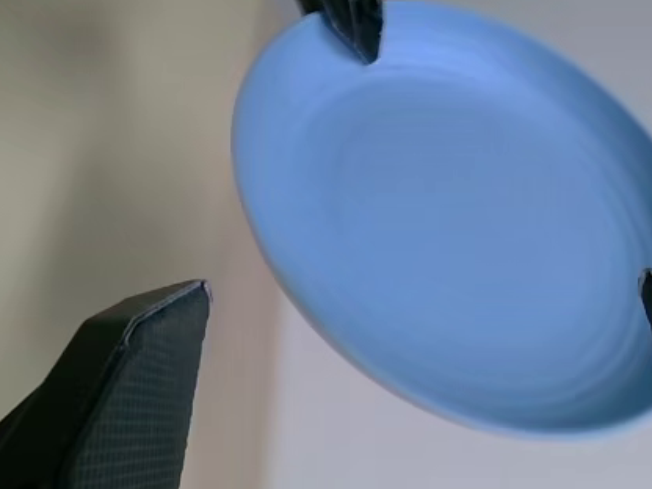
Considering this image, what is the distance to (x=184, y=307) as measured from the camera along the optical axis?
0.292 ft

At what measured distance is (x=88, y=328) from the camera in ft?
0.248

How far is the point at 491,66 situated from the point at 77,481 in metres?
0.270

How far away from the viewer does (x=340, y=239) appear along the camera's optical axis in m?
0.217

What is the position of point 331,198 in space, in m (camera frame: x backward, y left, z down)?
(-0.228, -0.002, -0.017)

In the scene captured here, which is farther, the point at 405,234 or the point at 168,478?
the point at 405,234

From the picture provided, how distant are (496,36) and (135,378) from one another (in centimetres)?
25.8

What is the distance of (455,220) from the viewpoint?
23.8 cm

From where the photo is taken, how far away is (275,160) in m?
0.219

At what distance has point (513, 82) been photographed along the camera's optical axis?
287 mm

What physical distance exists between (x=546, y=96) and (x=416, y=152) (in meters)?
0.080

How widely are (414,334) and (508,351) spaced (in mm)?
33

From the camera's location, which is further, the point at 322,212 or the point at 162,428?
the point at 322,212

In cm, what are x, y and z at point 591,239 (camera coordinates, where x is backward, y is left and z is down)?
(-24.7, -10.9, -0.2)

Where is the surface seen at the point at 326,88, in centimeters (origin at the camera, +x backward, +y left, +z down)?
(-25.5, -0.1, -6.4)

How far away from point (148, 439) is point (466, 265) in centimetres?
16.7

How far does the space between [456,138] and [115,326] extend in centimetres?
21.5

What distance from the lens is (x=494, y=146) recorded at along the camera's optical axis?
26.8cm

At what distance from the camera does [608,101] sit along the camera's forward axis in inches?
10.89

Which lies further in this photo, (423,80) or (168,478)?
(423,80)

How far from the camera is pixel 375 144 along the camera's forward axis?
252 mm
